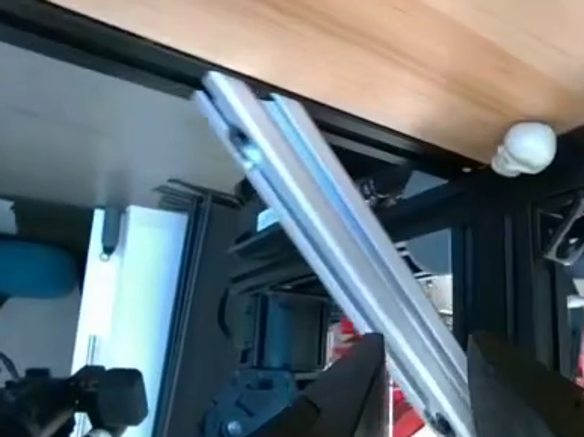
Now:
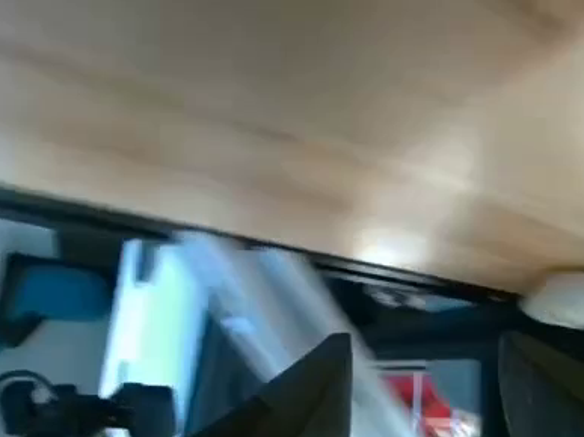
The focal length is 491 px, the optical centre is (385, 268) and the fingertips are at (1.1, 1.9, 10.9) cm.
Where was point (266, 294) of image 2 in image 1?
[283, 147]
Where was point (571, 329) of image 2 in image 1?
[528, 174]
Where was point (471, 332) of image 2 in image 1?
[445, 205]
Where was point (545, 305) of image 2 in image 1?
[508, 154]
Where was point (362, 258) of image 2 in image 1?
[359, 112]
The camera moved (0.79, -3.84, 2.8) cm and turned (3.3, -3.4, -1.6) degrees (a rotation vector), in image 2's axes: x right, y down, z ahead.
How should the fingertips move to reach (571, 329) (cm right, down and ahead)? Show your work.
Same point in image 1: (528, 174)
Lens distortion: small
With the camera's turn undone = (528, 174) rotated by (-3.3, 3.4, 1.6) degrees = (561, 206)
Disparity in y = 206 − 329 = -123 px
Pixels from centre = 206 − 268 = -62 px
Depth = (focal length × move down − pixels from centre × move ahead) / disparity = (491 × (-3.84) − (-62) × 2.8) / (-123) = (-1885.44 − (-173.6)) / (-123) = -1711.84 / (-123) = 13.9 cm
Right of the camera = (x − centre x) × depth / focal length = (571 − 385) × 13.9 / 491 = 5.3 cm
Down from the camera = (y − centre y) × depth / focal length = (329 − 268) × 13.9 / 491 = 1.7 cm
From the fingertips = (right, down, depth) − fingertips = (5.3, 1.7, 13.9) − (1.1, 1.9, 10.9) = (4.2, -0.2, 3.0) cm
Between the fingers? no
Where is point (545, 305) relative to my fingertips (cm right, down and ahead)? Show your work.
Same point in image 1: (508, 154)
Lens distortion: small
With the camera's turn undone = (508, 154) rotated by (-3.3, 3.4, 1.6) degrees = (541, 186)
Disparity in y = 186 − 305 = -119 px
Pixels from centre = 186 − 268 = -82 px
Depth = (focal length × move down − pixels from centre × move ahead) / disparity = (491 × (-3.84) − (-82) × 2.8) / (-119) = (-1885.44 − (-229.6)) / (-119) = -1655.84 / (-119) = 13.9 cm
Right of the camera = (x − centre x) × depth / focal length = (545 − 385) × 13.9 / 491 = 4.5 cm
Down from the camera = (y − centre y) × depth / focal length = (305 − 268) × 13.9 / 491 = 1.0 cm
From the fingertips = (right, down, depth) − fingertips = (4.5, 1.0, 13.9) − (1.1, 1.9, 10.9) = (3.4, -0.9, 3.0) cm
Between the fingers? no
